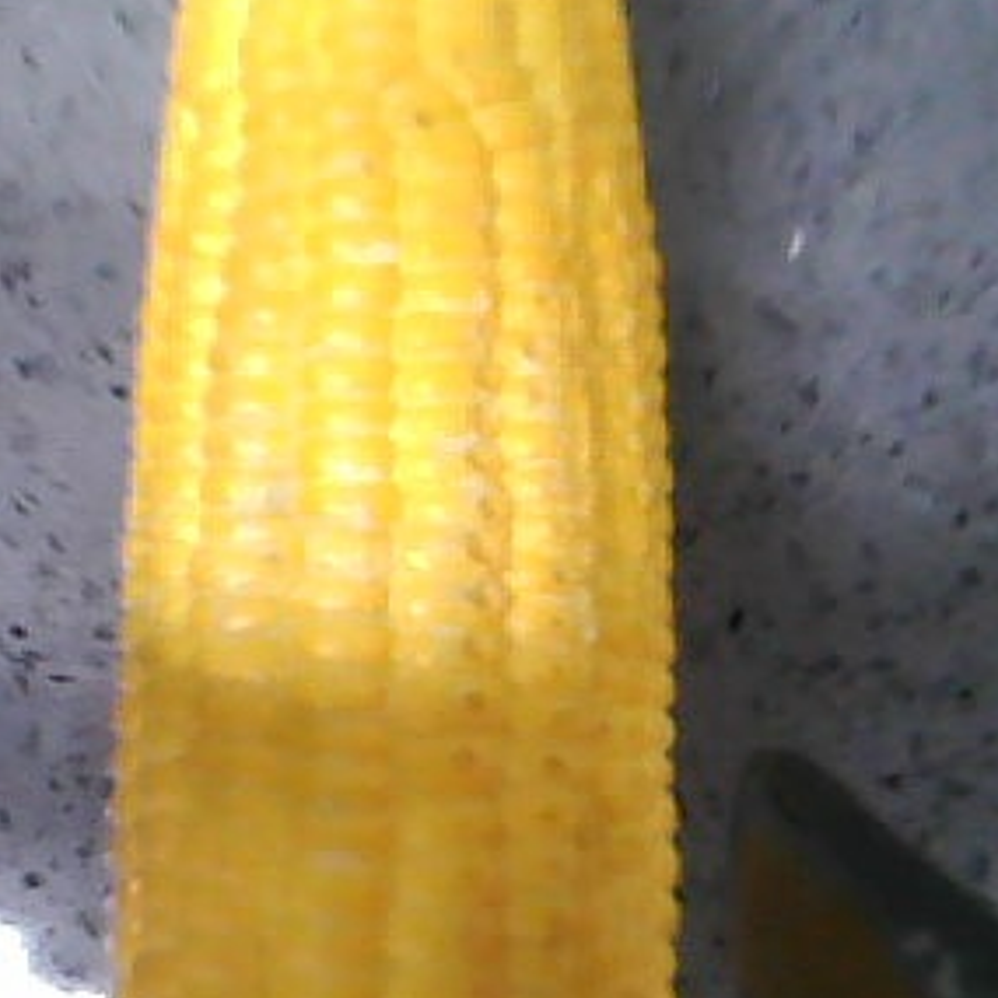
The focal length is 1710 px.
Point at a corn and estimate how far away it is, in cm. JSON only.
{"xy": [397, 793], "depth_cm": 13.5}
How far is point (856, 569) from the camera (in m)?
0.18
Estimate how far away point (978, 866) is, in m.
0.18
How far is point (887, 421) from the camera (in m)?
0.19
